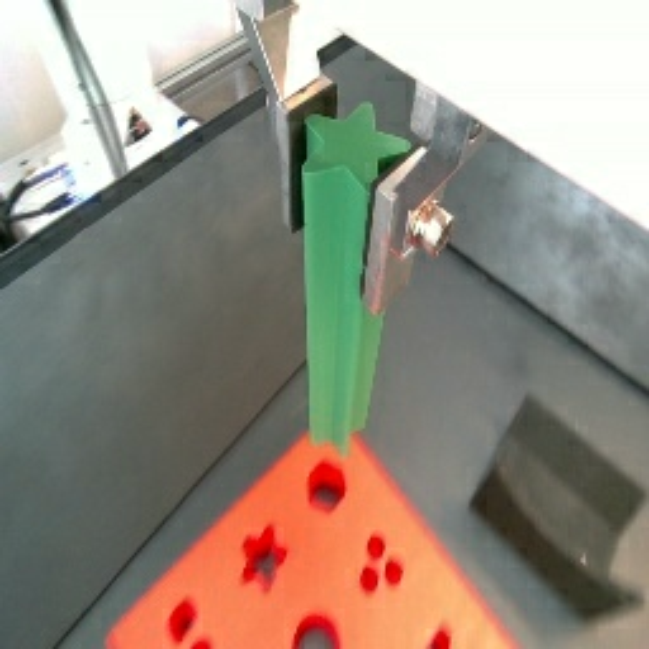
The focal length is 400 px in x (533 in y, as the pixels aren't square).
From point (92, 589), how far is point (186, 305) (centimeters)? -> 20.8 cm.
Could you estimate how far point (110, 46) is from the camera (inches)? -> 17.3 in.
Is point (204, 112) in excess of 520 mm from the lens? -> Yes.
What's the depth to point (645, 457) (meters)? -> 0.419 m.
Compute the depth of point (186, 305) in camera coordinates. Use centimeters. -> 39.1 cm.
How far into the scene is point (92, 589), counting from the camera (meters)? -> 0.350 m.
